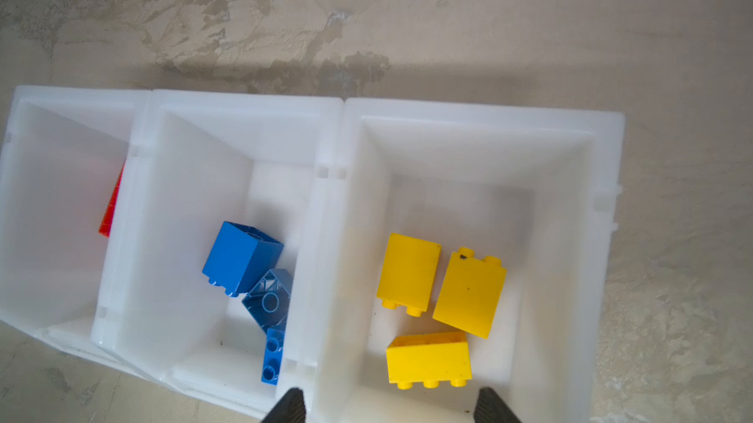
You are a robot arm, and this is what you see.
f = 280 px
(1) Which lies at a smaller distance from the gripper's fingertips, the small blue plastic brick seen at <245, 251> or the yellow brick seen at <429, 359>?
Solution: yellow brick
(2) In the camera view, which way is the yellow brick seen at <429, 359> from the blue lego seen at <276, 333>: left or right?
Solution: right
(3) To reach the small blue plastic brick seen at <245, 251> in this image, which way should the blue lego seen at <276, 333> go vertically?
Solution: up
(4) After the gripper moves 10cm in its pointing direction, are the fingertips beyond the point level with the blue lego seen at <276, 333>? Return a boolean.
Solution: true
